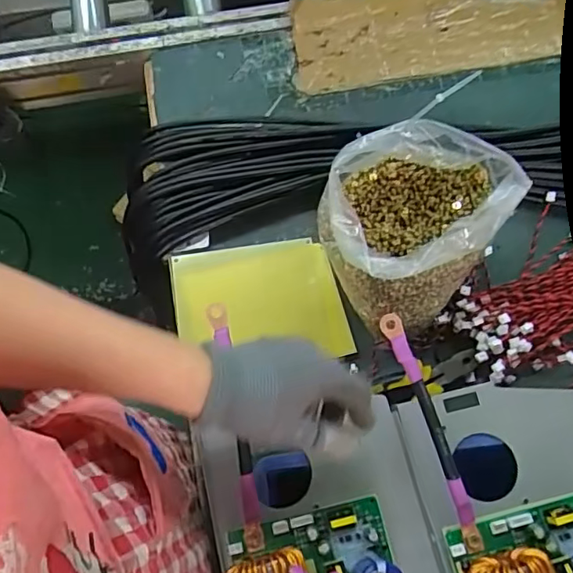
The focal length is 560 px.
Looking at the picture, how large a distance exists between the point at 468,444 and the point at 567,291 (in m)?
0.209

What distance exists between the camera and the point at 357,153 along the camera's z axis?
49.1cm

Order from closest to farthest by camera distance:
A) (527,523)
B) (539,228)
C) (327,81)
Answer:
(527,523) → (539,228) → (327,81)

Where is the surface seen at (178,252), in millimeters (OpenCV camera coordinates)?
(-118, -37, 613)

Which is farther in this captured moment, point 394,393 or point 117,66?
point 117,66

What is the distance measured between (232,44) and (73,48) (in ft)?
0.636

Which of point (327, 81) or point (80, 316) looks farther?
point (327, 81)

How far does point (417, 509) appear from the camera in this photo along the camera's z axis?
1.488ft

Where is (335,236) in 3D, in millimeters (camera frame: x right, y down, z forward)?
(43, -44, 490)

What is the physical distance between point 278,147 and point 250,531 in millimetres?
397

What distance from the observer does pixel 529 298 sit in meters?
0.569

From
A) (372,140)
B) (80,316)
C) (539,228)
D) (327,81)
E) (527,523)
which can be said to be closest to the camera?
(80,316)

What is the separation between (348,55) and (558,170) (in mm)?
283

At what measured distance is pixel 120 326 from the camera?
35.0cm

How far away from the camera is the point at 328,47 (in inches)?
27.24

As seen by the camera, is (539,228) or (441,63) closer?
(539,228)

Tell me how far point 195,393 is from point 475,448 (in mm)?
259

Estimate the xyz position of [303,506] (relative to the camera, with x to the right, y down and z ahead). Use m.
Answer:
(0.014, 0.179, 0.458)

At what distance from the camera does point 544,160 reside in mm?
625

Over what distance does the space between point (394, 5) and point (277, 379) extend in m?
0.547

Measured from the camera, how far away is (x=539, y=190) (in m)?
0.617

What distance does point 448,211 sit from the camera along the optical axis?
541 mm

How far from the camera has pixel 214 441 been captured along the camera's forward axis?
48.3cm
